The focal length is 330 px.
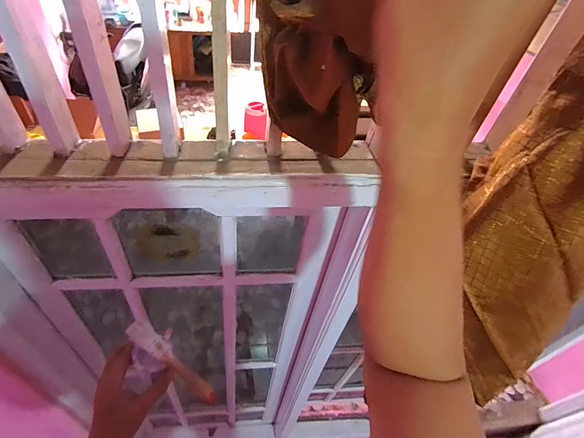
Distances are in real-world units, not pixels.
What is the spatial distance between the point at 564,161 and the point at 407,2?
239 mm

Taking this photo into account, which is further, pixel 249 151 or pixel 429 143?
pixel 249 151

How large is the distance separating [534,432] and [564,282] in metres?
2.24

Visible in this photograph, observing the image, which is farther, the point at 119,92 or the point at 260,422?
the point at 260,422

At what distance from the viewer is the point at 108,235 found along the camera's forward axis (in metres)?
0.54

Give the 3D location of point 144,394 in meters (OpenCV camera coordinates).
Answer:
(-0.207, 0.244, 0.440)

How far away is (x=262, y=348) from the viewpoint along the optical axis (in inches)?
84.24

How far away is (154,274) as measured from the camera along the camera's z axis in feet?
2.14

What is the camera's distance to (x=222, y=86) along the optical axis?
0.36 metres

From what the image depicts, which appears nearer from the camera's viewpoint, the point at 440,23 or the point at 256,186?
the point at 440,23

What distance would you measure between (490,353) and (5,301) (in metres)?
0.83

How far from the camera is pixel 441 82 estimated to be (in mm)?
172

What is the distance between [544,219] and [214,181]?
336mm

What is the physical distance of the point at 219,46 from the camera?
1.086ft

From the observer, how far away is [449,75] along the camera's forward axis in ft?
0.56

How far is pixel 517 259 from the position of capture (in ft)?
1.16

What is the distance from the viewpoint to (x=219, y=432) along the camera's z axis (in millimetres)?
1531

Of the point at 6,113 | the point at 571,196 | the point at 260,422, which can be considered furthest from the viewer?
the point at 260,422

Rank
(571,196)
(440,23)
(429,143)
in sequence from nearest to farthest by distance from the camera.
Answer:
(440,23) < (429,143) < (571,196)

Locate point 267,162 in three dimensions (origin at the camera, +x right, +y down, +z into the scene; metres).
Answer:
(-0.034, -0.073, 0.429)

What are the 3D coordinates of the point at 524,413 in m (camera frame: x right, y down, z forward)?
(1.276, 1.083, 1.980)

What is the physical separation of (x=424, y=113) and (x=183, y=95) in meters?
0.43

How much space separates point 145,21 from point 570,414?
2.38 metres
